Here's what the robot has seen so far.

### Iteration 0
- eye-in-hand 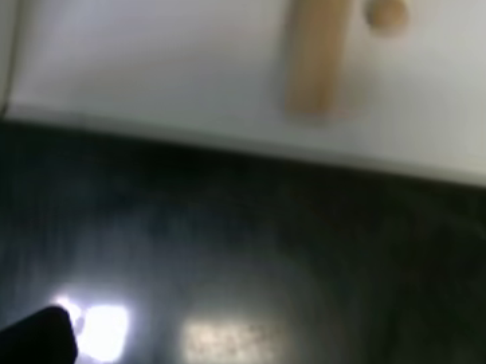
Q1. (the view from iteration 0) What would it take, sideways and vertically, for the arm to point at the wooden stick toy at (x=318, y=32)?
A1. right 1.0 centimetres / up 5.1 centimetres


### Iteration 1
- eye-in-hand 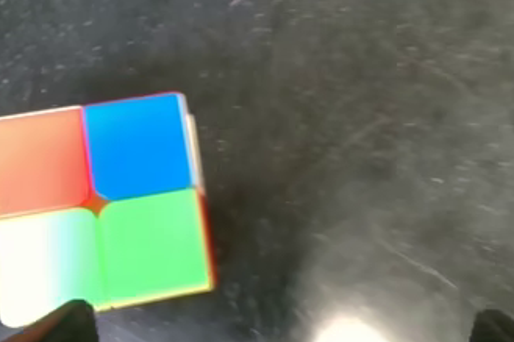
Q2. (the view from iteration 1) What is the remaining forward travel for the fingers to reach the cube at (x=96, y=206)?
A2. about 3.1 centimetres

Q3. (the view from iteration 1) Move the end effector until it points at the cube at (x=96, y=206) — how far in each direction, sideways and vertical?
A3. left 4.7 centimetres / up 0.4 centimetres

